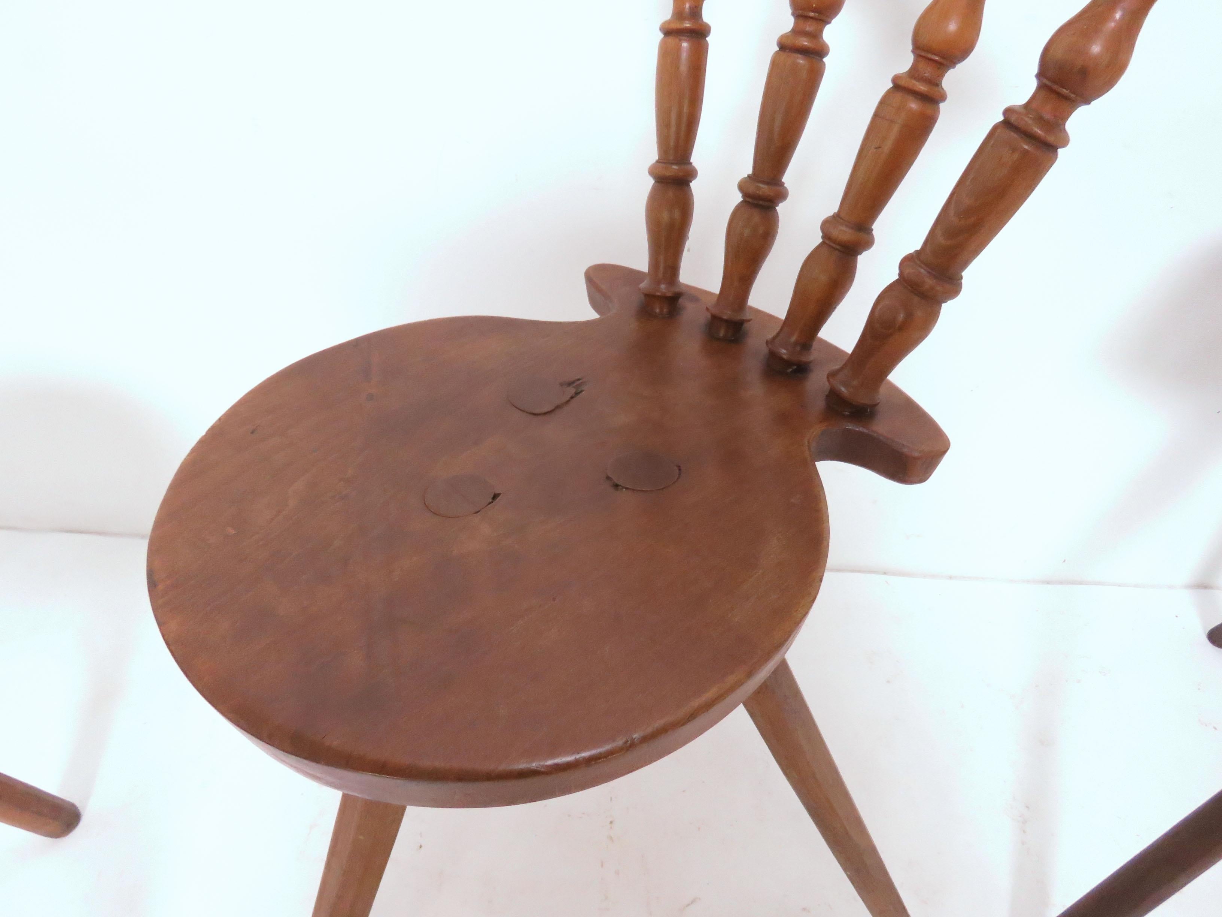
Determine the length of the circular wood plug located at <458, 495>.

roughly 1.3 in

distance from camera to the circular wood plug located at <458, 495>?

roughly 17.6 in

